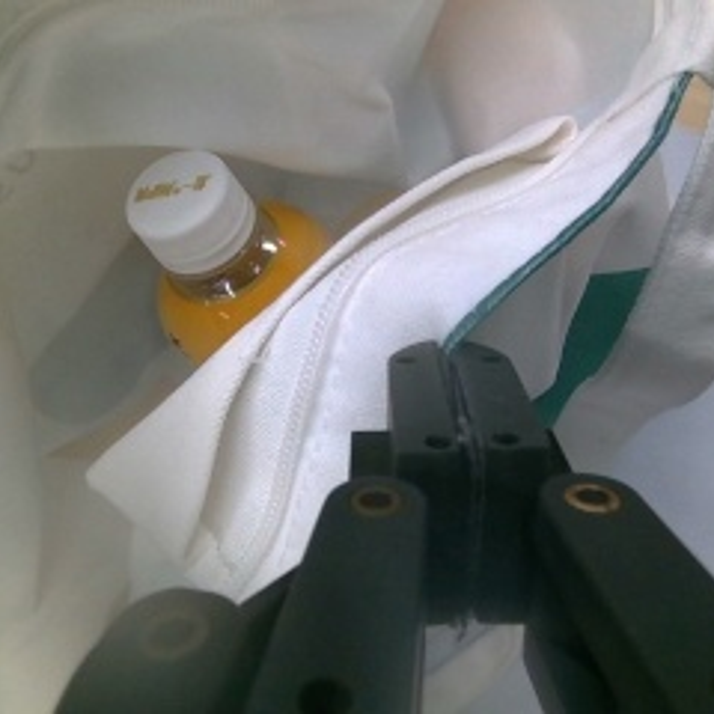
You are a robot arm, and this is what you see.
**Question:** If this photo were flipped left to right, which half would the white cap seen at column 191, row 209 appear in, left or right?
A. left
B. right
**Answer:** B. right

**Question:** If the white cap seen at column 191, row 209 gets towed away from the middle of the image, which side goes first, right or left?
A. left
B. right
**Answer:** A. left

